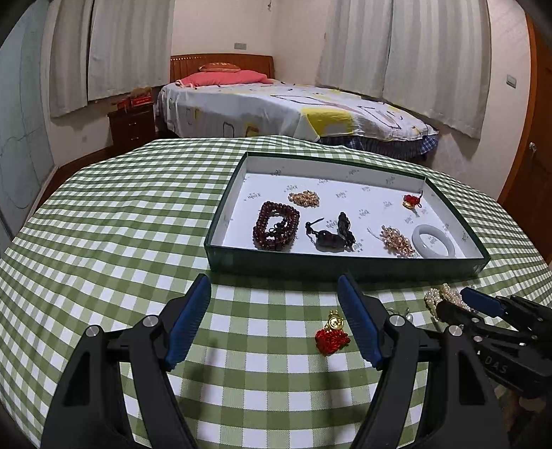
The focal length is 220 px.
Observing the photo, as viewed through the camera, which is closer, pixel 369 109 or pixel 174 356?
pixel 174 356

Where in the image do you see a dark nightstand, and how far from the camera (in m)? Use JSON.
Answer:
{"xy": [132, 126], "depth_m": 1.502}

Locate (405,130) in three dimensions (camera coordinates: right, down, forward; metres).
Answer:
(0.703, -0.508, 0.952)

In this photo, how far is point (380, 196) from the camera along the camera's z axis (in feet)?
1.018

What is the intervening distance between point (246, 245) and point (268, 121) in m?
0.535

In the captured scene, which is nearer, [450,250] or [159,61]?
[450,250]

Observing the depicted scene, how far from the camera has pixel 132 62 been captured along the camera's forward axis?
4.269 feet

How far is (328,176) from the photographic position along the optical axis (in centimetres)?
33.4

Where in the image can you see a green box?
(346, 268)

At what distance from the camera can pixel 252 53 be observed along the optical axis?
210.7 cm

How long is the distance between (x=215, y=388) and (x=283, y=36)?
3084 millimetres

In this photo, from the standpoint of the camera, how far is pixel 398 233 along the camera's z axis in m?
0.226

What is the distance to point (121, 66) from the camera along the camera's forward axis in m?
1.253

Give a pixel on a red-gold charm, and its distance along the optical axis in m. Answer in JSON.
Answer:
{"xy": [332, 333], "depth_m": 0.136}

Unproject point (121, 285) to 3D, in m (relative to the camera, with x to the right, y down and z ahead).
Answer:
(-0.142, 0.056, 0.157)

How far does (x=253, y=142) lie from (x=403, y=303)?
420 mm

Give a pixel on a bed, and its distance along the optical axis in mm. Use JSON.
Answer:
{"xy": [275, 103], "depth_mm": 584}

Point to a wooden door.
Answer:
[536,171]

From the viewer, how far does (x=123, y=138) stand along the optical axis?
1506 millimetres

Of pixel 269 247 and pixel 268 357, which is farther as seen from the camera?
pixel 269 247

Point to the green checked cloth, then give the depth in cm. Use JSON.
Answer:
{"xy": [116, 224], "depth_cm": 22.0}

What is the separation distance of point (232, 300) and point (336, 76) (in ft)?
7.128

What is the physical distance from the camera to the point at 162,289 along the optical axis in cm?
16.3
